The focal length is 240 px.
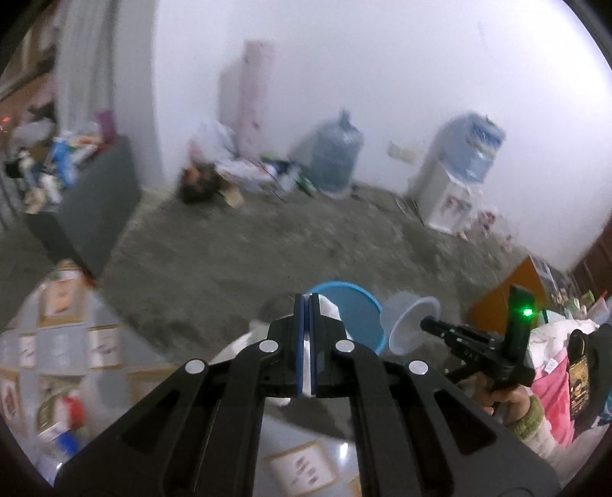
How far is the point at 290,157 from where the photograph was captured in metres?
1.465

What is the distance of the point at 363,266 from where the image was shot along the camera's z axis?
1.028m

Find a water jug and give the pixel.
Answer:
[335, 153]

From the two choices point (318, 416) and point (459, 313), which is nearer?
point (318, 416)

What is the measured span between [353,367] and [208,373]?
1.83 inches

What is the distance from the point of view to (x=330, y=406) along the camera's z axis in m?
0.609

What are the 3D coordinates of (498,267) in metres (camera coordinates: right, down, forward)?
(1.327, 0.165, 1.222)

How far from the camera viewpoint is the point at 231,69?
3.630 feet

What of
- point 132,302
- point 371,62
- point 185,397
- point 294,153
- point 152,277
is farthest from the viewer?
point 294,153

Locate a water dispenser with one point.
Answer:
[455, 172]

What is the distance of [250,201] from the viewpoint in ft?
3.913

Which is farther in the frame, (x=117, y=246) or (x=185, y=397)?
(x=117, y=246)

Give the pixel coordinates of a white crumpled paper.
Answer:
[329, 308]

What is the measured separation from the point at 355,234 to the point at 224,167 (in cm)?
78.2

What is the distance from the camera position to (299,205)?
48.90 inches

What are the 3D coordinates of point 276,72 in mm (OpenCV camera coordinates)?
(-176, -973, 1074)

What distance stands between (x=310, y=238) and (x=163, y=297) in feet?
2.252

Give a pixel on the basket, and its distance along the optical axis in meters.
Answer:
(356, 310), 0.716 meters

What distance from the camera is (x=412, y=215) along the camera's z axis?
138.1 cm

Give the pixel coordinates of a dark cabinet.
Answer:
(96, 199)

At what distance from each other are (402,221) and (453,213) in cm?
34.0

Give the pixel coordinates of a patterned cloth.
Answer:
[57,344]

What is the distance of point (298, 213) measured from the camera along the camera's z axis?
3.909ft
